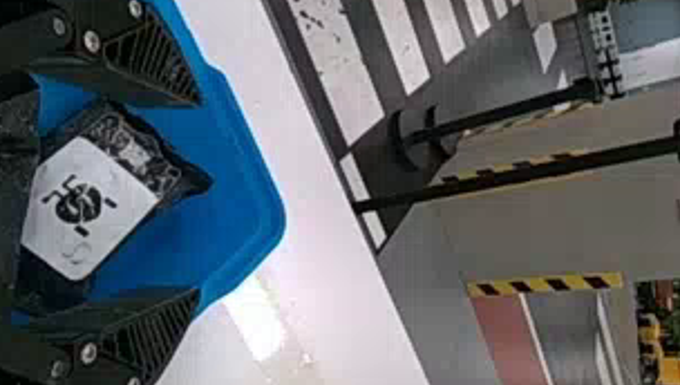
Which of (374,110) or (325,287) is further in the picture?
(374,110)

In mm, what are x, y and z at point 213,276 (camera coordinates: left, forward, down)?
(76, 296, 51)

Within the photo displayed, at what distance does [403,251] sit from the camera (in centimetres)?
223.8

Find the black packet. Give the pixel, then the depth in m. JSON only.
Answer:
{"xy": [92, 204], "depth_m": 0.279}

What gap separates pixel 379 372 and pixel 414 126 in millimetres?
2092

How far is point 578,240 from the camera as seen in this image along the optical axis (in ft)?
7.576

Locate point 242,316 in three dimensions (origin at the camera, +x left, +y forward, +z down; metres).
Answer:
(0.080, 0.400, 0.102)

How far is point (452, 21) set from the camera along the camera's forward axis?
3.441 metres

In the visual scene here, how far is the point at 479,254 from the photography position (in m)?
2.595

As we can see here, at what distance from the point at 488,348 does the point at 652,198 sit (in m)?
1.334

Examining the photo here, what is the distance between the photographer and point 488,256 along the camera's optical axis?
2571mm

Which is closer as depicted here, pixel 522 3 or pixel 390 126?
pixel 390 126

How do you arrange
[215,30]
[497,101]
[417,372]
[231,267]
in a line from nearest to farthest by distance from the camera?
[231,267] < [215,30] < [417,372] < [497,101]

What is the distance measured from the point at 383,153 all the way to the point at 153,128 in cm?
195.3

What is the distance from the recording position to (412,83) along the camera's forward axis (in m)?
2.653

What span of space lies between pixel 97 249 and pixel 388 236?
190.8cm

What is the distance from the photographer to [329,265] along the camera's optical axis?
1.658 feet

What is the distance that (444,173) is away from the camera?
266.2cm
